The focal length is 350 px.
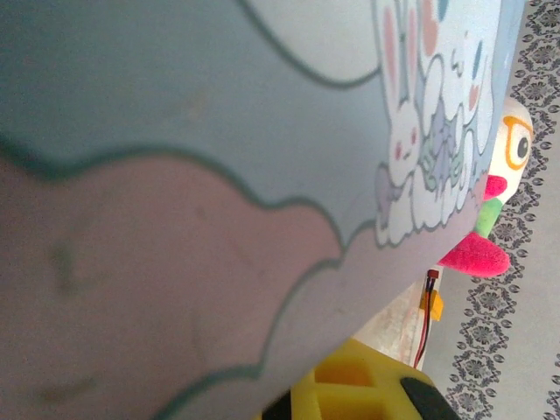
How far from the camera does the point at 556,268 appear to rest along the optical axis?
0.531 metres

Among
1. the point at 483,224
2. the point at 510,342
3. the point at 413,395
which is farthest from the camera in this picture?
the point at 510,342

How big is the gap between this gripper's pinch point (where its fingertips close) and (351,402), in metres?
0.038

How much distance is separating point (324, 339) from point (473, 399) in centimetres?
67.5

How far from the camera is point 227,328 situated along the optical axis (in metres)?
0.051

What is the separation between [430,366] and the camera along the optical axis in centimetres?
61.9

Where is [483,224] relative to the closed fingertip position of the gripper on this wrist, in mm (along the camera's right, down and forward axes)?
(205, -23, 243)

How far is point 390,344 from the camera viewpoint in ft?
1.192

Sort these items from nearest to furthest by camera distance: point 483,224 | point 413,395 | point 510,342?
point 413,395
point 483,224
point 510,342

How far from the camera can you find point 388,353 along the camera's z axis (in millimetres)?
362

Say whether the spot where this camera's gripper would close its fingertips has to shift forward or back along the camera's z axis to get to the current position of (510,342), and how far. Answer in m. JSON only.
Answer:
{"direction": "forward", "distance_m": 0.463}

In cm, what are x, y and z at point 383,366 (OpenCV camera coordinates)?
(2.1, 3.0, 6.7)

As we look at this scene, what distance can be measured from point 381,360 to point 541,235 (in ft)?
2.054

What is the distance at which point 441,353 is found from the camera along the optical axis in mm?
612

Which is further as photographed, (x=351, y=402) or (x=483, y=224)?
(x=483, y=224)

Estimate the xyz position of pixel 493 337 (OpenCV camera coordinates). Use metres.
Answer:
(0.367, 0.208, 0.570)

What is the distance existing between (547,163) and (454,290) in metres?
0.255

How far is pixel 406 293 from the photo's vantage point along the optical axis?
1.238ft

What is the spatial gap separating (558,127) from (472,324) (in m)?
0.351

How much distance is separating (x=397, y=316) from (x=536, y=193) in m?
0.377

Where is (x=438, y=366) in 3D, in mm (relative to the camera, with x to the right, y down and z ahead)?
(295, 275, 612)

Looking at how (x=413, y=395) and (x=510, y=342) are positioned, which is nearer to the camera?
(x=413, y=395)

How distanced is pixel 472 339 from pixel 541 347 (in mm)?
95

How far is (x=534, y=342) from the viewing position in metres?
0.539

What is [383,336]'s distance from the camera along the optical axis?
0.335 m
